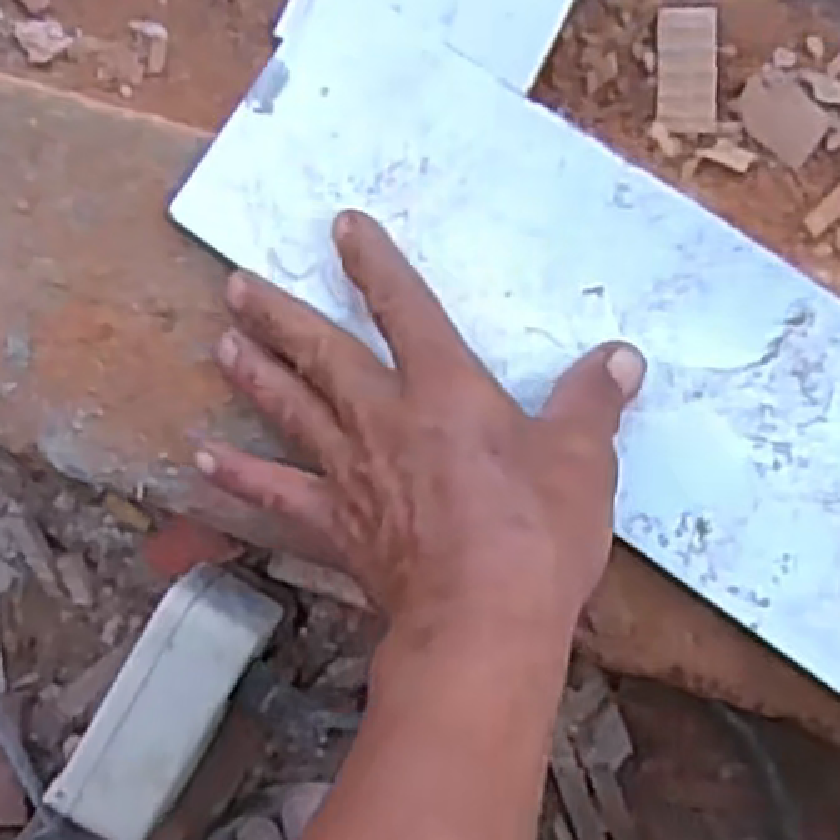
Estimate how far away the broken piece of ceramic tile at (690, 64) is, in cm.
54.4
